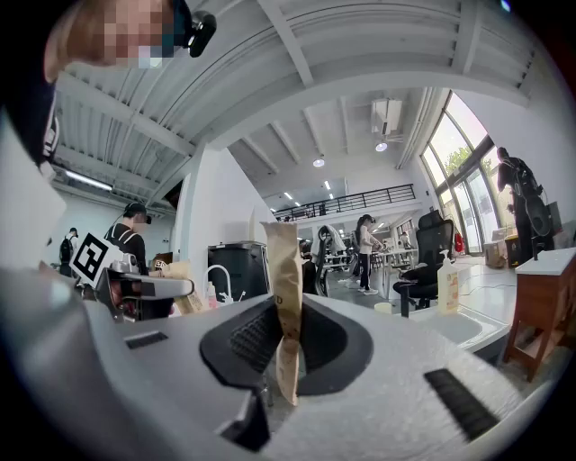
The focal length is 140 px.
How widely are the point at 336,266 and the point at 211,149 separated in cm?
619.0

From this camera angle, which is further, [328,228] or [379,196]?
[379,196]

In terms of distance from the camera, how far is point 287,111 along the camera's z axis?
3.912ft

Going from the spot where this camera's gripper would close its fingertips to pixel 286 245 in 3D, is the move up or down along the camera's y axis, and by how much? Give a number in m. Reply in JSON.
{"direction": "up", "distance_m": 0.042}

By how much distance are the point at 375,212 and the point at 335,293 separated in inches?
166.24

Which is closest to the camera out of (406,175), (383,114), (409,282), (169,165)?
(409,282)

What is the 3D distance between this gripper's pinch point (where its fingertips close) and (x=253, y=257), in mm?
1371

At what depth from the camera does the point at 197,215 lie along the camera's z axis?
1.301 m

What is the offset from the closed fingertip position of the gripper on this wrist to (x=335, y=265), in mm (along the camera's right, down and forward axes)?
(2123, 1747, 5964)

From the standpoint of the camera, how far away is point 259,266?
4.779 feet

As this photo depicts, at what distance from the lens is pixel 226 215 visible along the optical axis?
268.7 cm

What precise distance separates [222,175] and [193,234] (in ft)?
6.672

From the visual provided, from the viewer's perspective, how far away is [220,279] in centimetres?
128.9

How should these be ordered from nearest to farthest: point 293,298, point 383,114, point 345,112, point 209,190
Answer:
1. point 293,298
2. point 209,190
3. point 383,114
4. point 345,112

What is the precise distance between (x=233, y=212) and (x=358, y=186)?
18.614ft

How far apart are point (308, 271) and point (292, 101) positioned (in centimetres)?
175.9

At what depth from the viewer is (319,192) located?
742.8cm

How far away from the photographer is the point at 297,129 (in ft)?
16.943

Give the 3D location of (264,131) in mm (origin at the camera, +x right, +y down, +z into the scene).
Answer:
(-1128, -4107, 5097)

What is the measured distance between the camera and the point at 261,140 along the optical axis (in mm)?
5541

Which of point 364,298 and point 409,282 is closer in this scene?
point 409,282

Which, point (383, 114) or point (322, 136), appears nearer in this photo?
point (383, 114)

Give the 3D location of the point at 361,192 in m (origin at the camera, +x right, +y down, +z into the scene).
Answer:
(3.332, -1.630, 5.828)

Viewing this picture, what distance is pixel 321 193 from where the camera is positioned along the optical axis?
290.74 inches

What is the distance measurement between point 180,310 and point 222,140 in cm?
194.3

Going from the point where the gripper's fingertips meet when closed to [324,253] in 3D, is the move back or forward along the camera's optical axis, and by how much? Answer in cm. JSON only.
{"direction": "forward", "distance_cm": 114.3}

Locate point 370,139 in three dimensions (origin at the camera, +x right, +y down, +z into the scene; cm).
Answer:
(360.1, -395.6, 494.2)
